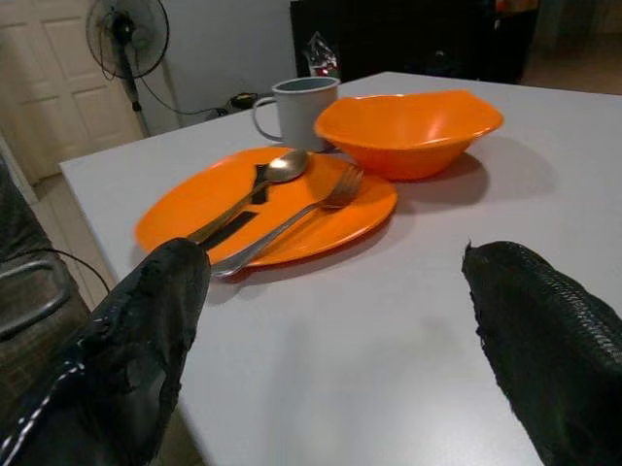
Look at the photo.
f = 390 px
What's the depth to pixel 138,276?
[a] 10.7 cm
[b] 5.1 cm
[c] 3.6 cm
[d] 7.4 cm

d

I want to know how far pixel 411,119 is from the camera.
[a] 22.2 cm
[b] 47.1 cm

b

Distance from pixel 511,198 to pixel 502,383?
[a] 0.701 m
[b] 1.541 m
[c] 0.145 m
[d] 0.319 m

d

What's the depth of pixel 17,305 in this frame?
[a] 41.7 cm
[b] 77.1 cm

b

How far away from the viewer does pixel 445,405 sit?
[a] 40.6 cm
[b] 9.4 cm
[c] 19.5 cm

c

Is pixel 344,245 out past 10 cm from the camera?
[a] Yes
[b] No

a

